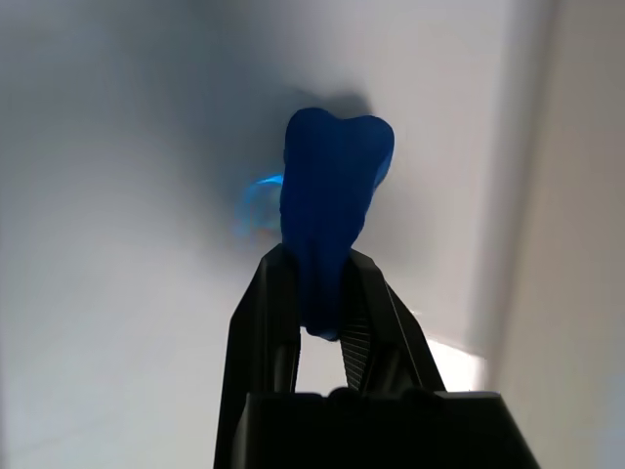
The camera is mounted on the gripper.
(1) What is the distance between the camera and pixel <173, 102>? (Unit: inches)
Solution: 5.6
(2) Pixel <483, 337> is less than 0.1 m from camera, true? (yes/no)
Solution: No.
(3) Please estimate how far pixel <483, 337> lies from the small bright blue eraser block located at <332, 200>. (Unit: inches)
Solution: 5.7
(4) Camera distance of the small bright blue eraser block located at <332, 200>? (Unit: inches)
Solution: 4.7
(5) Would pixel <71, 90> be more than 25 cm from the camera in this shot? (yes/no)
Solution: No.
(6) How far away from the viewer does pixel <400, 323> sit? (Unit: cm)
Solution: 9.5
